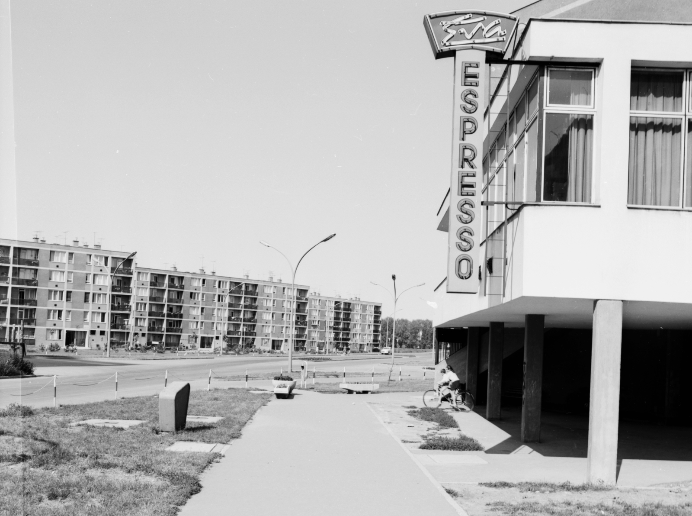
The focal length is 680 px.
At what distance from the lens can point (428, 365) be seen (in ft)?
242

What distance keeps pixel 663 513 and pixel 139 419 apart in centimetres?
1163

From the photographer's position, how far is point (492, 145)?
17.2 meters

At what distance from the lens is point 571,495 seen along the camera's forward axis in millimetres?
9734

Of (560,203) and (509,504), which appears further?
(560,203)

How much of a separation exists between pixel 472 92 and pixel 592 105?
1.99 m

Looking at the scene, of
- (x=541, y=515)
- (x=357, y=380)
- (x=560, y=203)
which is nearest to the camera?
(x=541, y=515)

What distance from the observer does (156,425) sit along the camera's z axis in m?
14.8

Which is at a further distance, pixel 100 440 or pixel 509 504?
pixel 100 440

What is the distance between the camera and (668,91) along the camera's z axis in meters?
11.4

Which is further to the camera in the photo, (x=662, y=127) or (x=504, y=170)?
(x=504, y=170)

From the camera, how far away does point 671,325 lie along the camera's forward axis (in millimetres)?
15688

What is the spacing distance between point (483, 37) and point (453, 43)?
56 cm

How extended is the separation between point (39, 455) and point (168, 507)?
3.40m

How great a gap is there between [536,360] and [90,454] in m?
9.38

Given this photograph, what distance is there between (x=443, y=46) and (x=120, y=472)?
8603mm

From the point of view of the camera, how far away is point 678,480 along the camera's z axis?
1123 centimetres

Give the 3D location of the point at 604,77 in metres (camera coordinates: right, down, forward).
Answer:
(4.23, -2.94, 11.12)

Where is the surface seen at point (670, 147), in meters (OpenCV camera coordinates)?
(5.40, -1.83, 11.35)

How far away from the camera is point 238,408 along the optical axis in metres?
19.6

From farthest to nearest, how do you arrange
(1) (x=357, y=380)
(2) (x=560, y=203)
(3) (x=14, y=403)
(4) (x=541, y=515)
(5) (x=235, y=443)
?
(1) (x=357, y=380)
(3) (x=14, y=403)
(5) (x=235, y=443)
(2) (x=560, y=203)
(4) (x=541, y=515)

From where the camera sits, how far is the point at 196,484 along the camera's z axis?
896cm

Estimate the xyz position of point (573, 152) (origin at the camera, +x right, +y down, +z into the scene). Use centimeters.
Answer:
(383, -177, 1148)
